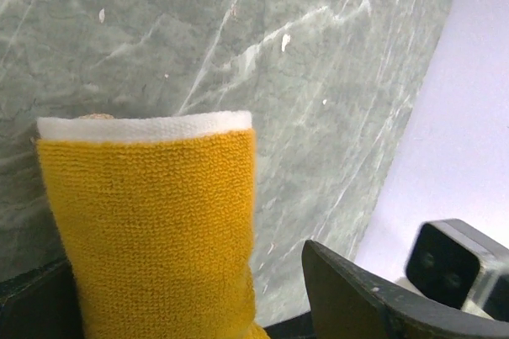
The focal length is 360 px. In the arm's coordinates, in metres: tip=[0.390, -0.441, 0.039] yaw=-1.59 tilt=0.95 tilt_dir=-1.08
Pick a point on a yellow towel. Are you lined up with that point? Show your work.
Yellow towel: pixel (150, 178)
Going straight down, the gripper lands at: (149, 220)
Error right in the picture ≈ -0.035 m
Error up in the picture ≈ 0.046 m
Picture right, in the arm's axes = (cos(yaw), sin(yaw)) = (cos(-1.59), sin(-1.59)) = (-0.019, -1.000)
Picture up, in the arm's axes = (-sin(yaw), cos(yaw)) = (1.000, -0.019)
Move = error right · picture right + error up · picture up = -0.035 · (-0.019, -1.000) + 0.046 · (1.000, -0.019) = (0.047, 0.034) m
Target = tip + move = (0.390, -0.441) + (0.047, 0.034) = (0.437, -0.407) m
Distance to move = √(0.047² + 0.034²) = 0.058 m
Lined up (within 0.02 m)? 0.058 ≥ 0.02, so no
